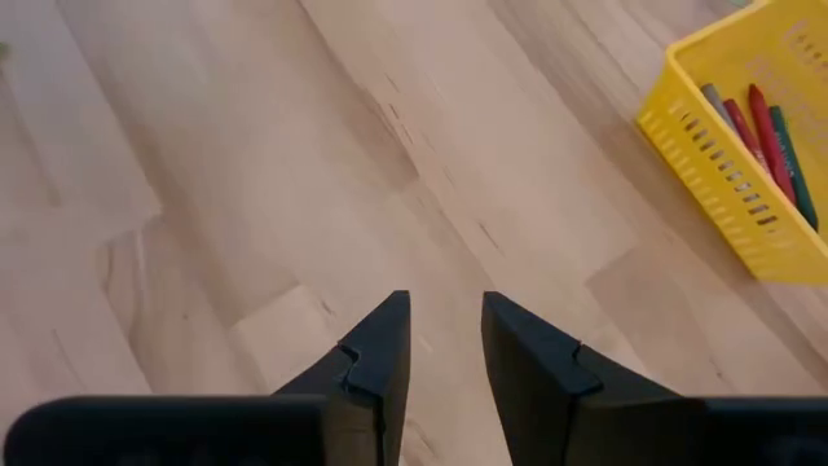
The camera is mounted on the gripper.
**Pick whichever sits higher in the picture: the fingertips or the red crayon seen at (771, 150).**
In the picture, the red crayon seen at (771, 150) appears higher than the fingertips.

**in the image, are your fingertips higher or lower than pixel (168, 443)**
In the image, the fingertips appear higher than pixel (168, 443).

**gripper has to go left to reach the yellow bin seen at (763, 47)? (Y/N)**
N

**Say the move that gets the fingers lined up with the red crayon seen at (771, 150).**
It needs 218 mm to the right and 13 mm up.

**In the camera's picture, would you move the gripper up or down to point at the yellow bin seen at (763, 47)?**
Up, in the image.

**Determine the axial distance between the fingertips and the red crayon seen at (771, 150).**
172 mm.

